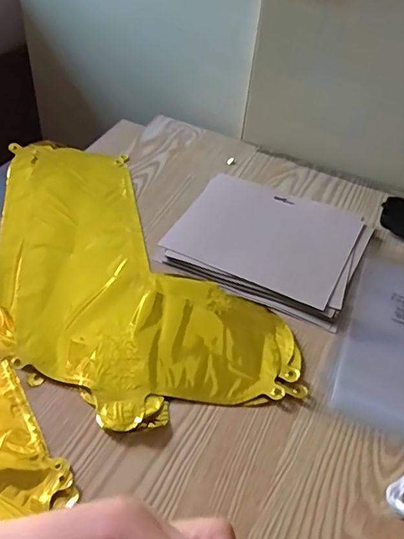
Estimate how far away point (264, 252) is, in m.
0.565
